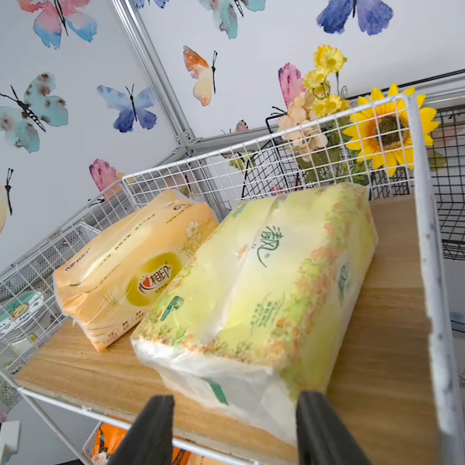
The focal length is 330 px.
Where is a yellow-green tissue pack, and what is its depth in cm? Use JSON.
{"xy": [239, 334], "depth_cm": 13.4}
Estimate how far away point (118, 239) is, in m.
0.271
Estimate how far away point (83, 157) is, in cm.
68.1
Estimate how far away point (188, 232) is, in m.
0.256
